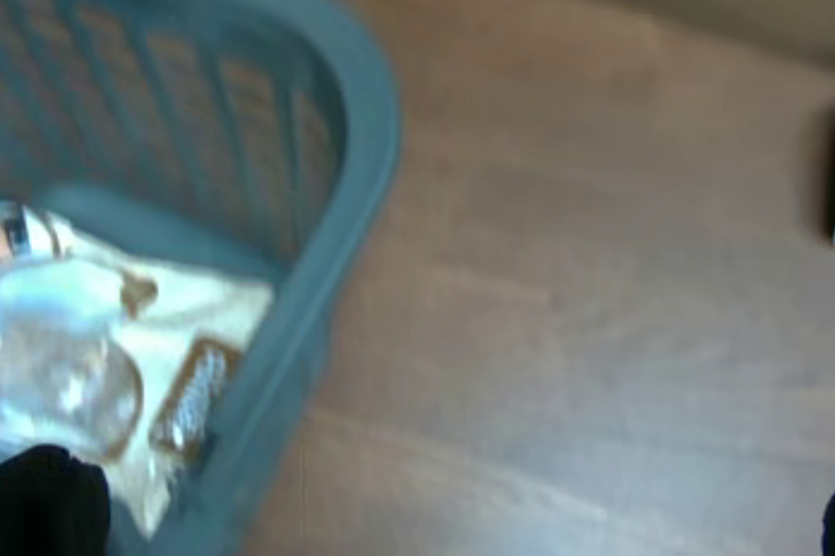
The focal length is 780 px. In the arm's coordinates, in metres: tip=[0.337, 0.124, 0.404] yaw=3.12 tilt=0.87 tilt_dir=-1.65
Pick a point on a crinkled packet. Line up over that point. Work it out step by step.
Crinkled packet: at (46, 348)
Where the gripper would land: (404, 546)
Error right in the picture ≈ -0.211 m
Error up in the picture ≈ 0.102 m
Picture right, in the arm's axes = (cos(yaw), sin(yaw)) = (cos(3.12), sin(3.12)) = (-1.000, 0.022)
Picture up, in the arm's axes = (-sin(yaw), cos(yaw)) = (-0.022, -1.000)
Move = error right × picture right + error up × picture up = -0.211 × (-1.000, 0.022) + 0.102 × (-0.022, -1.000) = (0.209, -0.107) m
Target = tip + move = (0.337, 0.124) + (0.209, -0.107) = (0.546, 0.017) m
Distance to move = √(0.209² + (-0.107)²) = 0.235 m
Already lined up (within 0.02 m)? 0.235 ≥ 0.02, so no
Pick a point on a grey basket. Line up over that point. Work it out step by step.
Grey basket: at (238, 25)
Where the gripper would land: (404, 546)
Error right in the picture ≈ -0.072 m
Error up in the picture ≈ 0.175 m
Picture right, in the arm's axes = (cos(yaw), sin(yaw)) = (cos(3.12), sin(3.12)) = (-1.000, 0.022)
Picture up, in the arm's axes = (-sin(yaw), cos(yaw)) = (-0.022, -1.000)
Move = error right × picture right + error up × picture up = -0.072 × (-1.000, 0.022) + 0.175 × (-0.022, -1.000) = (0.068, -0.177) m
Target = tip + move = (0.337, 0.124) + (0.068, -0.177) = (0.405, -0.053) m
Distance to move = √(0.068² + (-0.177)²) = 0.190 m
Already lined up (within 0.02 m)? 0.190 ≥ 0.02, so no
